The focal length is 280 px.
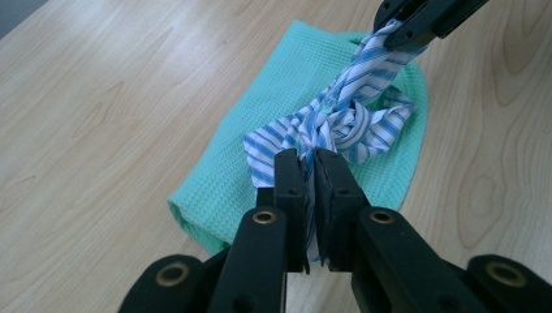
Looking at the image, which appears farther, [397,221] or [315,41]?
[315,41]

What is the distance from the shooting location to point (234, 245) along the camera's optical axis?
6.2 centimetres

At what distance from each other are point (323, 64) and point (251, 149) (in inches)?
3.59

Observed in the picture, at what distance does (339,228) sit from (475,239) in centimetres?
11.5

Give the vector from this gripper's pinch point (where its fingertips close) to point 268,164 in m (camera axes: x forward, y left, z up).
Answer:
(0.052, 0.014, 0.003)

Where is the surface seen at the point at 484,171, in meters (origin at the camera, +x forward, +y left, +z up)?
(0.162, -0.120, -0.008)

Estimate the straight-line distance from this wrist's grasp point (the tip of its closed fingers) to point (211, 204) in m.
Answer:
0.07

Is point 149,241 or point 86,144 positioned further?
point 86,144

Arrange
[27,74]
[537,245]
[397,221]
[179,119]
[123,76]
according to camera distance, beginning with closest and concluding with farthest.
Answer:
1. [397,221]
2. [537,245]
3. [179,119]
4. [123,76]
5. [27,74]

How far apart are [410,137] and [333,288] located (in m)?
0.10

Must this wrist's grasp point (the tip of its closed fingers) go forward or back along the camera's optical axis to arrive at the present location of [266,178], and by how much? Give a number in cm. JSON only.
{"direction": "forward", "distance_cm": 5.1}

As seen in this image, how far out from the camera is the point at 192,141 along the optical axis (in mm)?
204

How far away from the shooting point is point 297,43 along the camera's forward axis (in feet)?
0.73

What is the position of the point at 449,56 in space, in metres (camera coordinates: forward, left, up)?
(0.201, -0.125, 0.072)

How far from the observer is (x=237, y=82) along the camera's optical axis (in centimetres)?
22.2

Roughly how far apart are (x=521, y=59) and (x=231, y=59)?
0.21m

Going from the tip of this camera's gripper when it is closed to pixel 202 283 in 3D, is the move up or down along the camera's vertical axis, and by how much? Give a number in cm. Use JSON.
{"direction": "down", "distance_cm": 1.9}

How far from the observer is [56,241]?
0.607 ft

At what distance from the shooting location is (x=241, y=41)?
24.3cm

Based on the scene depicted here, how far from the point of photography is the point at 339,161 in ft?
0.30

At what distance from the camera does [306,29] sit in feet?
0.74

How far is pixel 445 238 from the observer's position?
149 millimetres

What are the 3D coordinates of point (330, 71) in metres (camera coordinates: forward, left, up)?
(0.206, -0.039, 0.062)

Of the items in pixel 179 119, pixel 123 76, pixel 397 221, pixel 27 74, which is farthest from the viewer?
pixel 27 74

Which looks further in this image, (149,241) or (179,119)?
(179,119)

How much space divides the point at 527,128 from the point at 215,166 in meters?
0.19

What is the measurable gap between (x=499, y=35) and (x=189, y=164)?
240 mm
